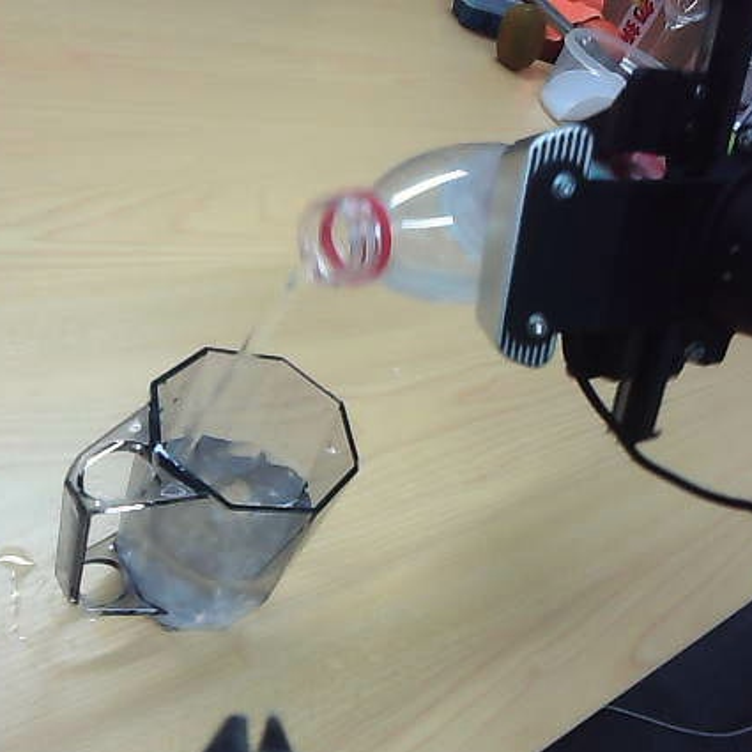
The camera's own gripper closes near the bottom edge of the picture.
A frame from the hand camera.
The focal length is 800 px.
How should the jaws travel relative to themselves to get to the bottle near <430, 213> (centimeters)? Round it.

right by 4 cm, then up by 1 cm, then forward by 23 cm

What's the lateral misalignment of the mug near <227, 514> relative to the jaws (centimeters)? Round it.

left by 3 cm

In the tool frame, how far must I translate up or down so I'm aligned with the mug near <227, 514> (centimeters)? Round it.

down by 8 cm

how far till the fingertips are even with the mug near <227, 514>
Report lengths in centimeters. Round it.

16 cm

